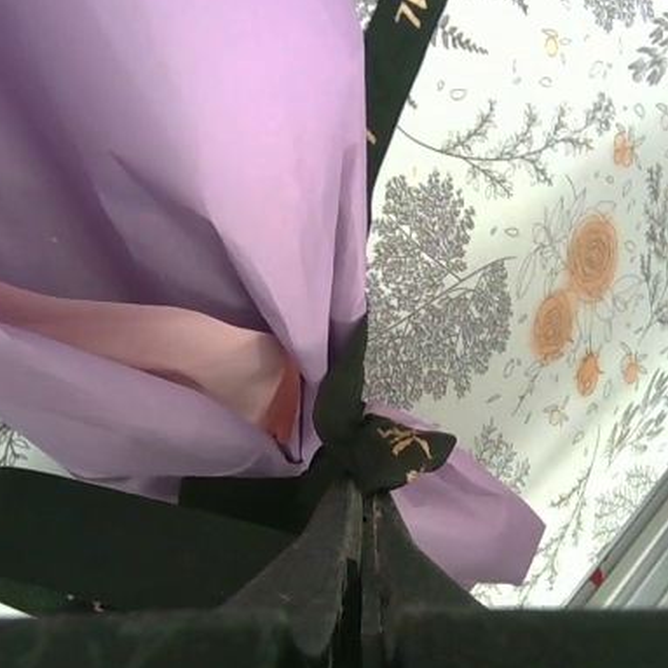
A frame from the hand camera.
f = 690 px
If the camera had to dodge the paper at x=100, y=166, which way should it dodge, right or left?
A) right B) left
A) right

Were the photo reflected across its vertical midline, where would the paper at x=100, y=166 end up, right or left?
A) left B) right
B) right

